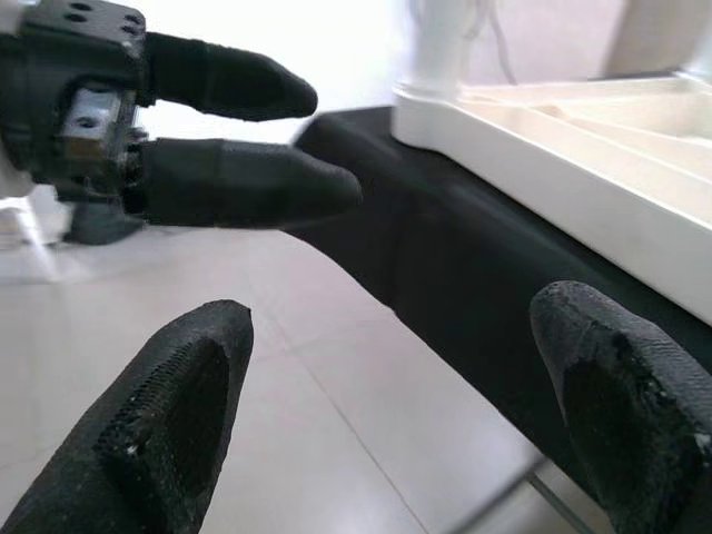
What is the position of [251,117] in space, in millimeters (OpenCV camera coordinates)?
(-48, -65, 206)

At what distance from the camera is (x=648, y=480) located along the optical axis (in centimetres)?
6.4

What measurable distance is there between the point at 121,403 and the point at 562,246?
25.2cm

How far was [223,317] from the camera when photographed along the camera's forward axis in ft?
0.29

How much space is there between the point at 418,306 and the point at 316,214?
0.22 meters

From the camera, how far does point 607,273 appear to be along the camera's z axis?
0.792 ft

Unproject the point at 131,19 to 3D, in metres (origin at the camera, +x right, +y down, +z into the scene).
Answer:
(-0.073, -0.077, 0.145)

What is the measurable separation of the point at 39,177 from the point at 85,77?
0.102 ft

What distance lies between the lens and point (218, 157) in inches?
5.08

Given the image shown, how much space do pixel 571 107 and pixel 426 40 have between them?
5.67 inches

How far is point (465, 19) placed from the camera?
1.025ft

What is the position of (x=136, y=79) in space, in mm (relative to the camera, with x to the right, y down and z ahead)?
(-64, -52, 130)

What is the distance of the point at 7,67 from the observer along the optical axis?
0.371 feet

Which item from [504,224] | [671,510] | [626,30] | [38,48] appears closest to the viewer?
[671,510]

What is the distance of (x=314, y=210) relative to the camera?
147 mm

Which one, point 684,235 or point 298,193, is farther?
point 684,235

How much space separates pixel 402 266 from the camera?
356mm

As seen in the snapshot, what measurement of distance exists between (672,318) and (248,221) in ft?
0.67

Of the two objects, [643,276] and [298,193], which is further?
[643,276]

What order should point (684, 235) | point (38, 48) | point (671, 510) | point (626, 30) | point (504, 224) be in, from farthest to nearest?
point (626, 30) → point (504, 224) → point (684, 235) → point (38, 48) → point (671, 510)

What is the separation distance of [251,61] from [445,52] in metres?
0.19

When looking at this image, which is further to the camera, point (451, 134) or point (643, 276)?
point (451, 134)

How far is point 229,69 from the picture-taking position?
18.5 cm
